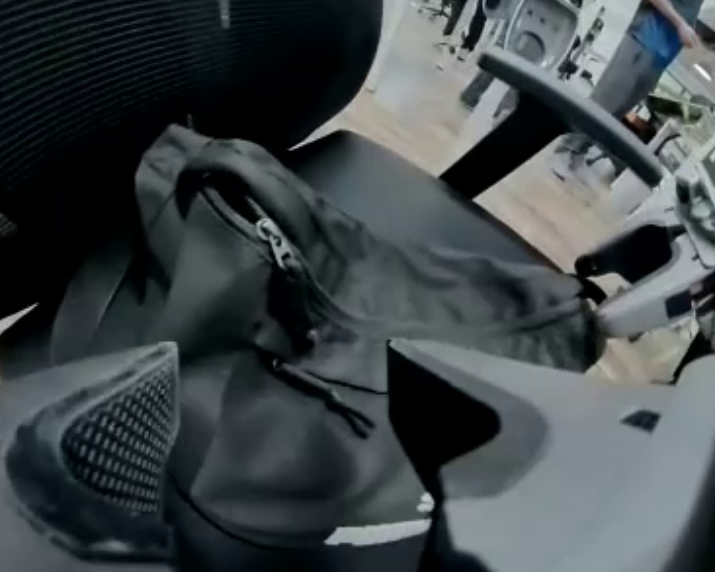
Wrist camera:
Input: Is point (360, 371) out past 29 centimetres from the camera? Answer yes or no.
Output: No
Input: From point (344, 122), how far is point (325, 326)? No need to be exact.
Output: It's about 118 centimetres.
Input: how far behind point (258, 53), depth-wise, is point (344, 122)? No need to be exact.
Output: Close to 97 centimetres.
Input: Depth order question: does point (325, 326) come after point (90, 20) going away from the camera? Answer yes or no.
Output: Yes
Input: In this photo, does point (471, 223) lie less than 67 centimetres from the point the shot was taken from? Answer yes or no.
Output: Yes
